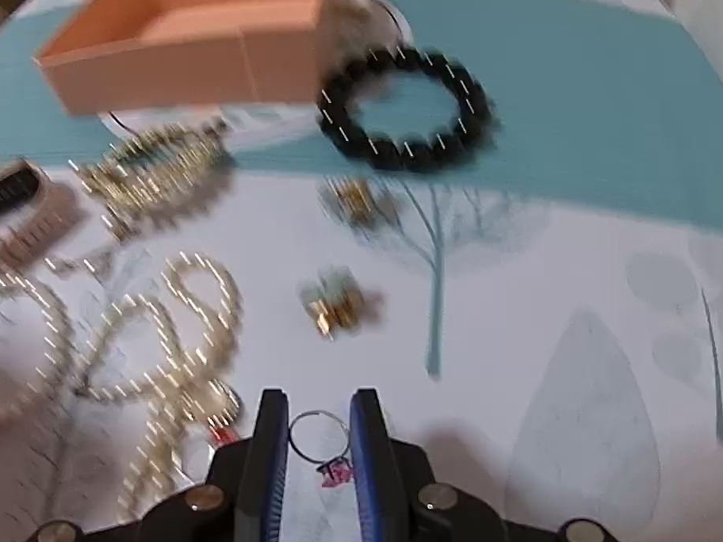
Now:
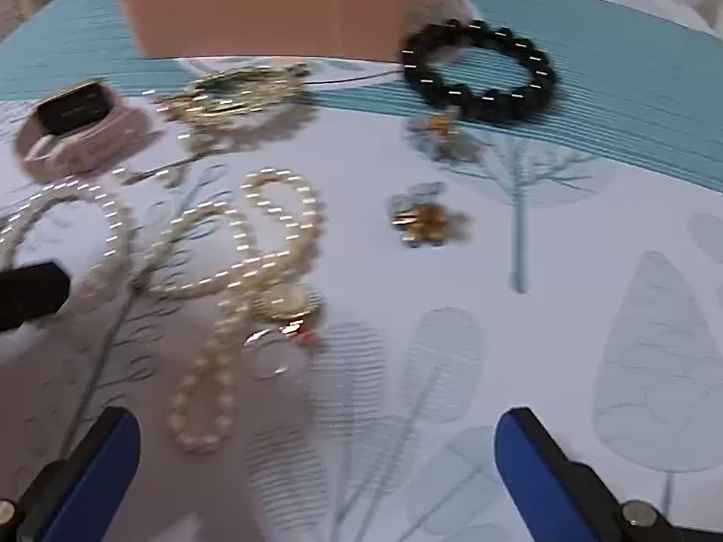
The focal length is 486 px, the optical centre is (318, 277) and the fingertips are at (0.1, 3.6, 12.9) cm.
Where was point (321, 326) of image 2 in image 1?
[241, 426]
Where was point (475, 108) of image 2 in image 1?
[396, 158]
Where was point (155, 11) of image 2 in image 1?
[70, 76]
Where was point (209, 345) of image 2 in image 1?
[144, 448]
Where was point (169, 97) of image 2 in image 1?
[92, 172]
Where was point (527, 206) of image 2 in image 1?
[446, 275]
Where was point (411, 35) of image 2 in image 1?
[332, 72]
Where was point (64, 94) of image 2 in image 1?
out of view
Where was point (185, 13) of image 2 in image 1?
[100, 76]
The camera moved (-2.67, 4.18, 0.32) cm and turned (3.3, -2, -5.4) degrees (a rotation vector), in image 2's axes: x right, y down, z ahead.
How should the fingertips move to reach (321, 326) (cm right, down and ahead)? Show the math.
Match in image 1: (241, 426)
Lens distortion: small
Without the rotation = (241, 426) rotated by (-3.3, 2, 5.4) degrees = (242, 449)
Parallax in y = 449 - 326 = 123 px
Pixels from centre = 449 - 277 = 172 px
Depth = (focal length * move down - pixels from centre * move ahead) / parallax = (486 * 4.18 - 172 * 0.32) / 123 = (2031.48 - 55.04) / 123 = 1976.44 / 123 = 16.1 cm
Right of the camera = (x - centre x) * depth / focal length = (321 - 318) * 16.1 / 486 = 0.1 cm
Down from the camera = (y - centre y) * depth / focal length = (326 - 277) * 16.1 / 486 = 1.6 cm
From the fingertips = (right, down, depth) - fingertips = (0.1, 1.6, 16.1) - (0.1, 3.6, 12.9) = (0.0, -2.0, 3.2) cm
Would closing now pinch that exact spot? no
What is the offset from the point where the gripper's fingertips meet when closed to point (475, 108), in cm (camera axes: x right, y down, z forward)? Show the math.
Match in image 1: (396, 158)
Lens distortion: too large to triangulate
Depth by eye ~ 20.4 cm
Right of the camera ~ 7.2 cm
Down from the camera ~ -7.7 cm
From the fingertips = (right, down, depth) - fingertips = (7.2, -7.7, 20.4) - (0.1, 3.6, 12.9) = (7.1, -11.3, 7.5) cm
Would closing now pinch that exact spot? no
